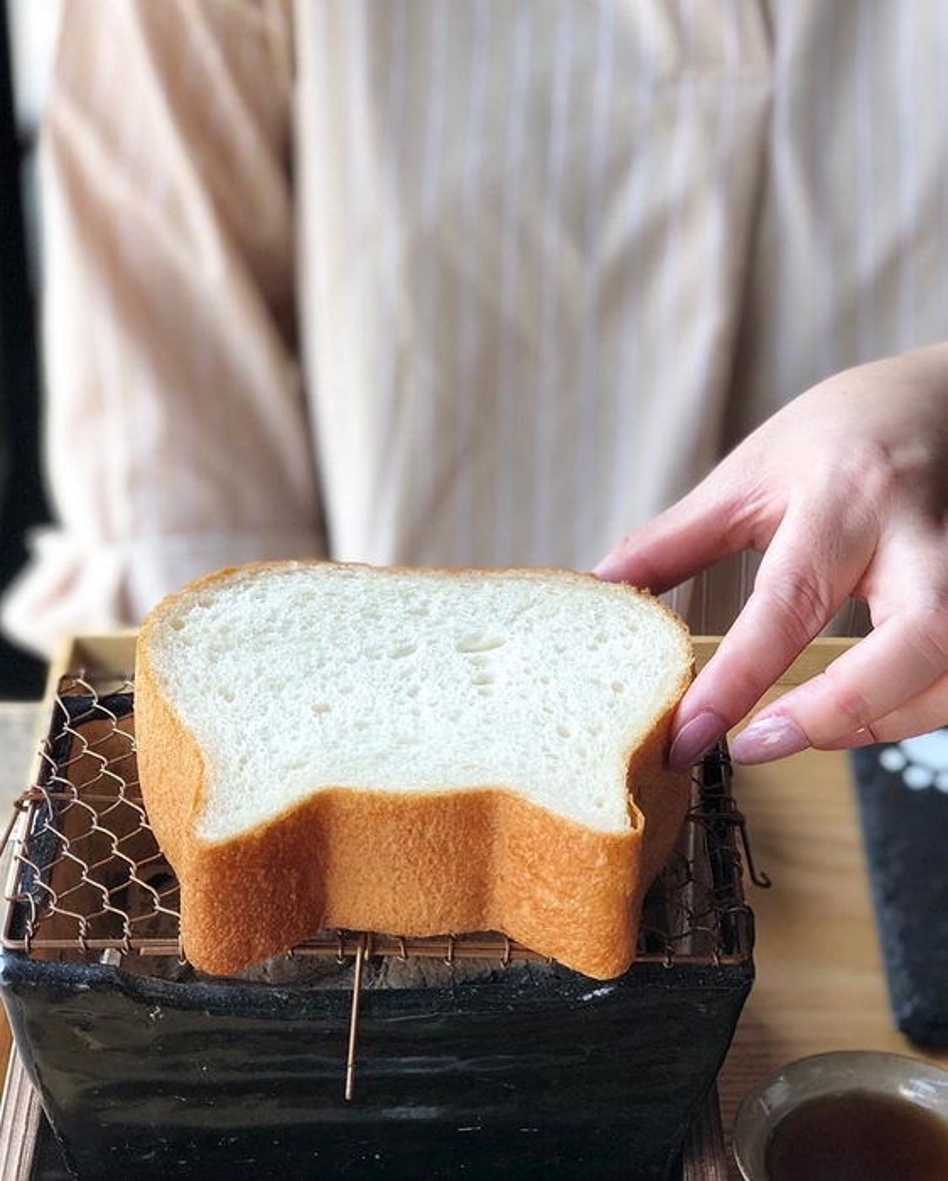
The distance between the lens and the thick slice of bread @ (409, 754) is 44.5 centimeters.
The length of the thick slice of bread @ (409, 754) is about 12.5 centimeters.
